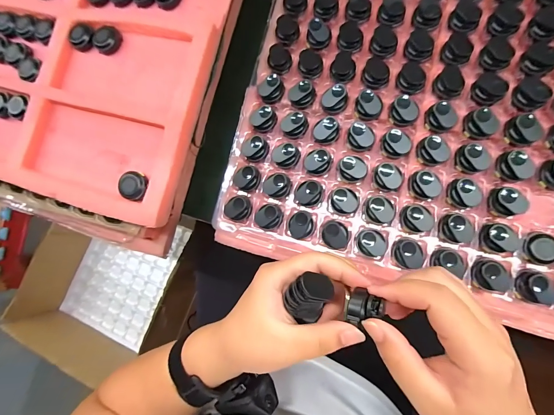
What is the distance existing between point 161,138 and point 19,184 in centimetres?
17.5

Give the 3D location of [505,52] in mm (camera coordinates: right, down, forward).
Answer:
(227, -154, 282)

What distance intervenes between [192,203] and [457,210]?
31.2 centimetres

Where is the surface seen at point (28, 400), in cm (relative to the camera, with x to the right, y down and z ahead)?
(-99.4, 77.3, 113.4)

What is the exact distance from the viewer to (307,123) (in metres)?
0.323

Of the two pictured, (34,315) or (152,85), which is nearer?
(152,85)

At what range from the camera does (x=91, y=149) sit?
1.034ft

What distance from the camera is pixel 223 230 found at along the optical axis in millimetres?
333

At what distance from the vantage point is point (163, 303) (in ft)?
2.034

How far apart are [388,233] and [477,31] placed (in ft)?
0.780

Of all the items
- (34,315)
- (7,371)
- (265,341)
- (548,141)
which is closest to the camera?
(265,341)

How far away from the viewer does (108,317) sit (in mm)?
822

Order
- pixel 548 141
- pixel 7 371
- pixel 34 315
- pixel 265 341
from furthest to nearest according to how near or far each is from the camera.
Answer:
pixel 7 371 → pixel 34 315 → pixel 548 141 → pixel 265 341

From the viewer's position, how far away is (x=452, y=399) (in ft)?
0.531

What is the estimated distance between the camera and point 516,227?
0.888ft

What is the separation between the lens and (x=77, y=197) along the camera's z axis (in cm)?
29.6

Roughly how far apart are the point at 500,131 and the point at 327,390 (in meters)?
0.339

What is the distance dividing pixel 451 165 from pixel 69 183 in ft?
1.326

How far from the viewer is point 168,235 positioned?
35.7cm

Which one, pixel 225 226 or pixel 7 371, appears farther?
pixel 7 371

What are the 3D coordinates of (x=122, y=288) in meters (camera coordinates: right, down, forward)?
(-0.443, 0.234, 0.812)

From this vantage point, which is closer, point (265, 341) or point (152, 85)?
point (265, 341)
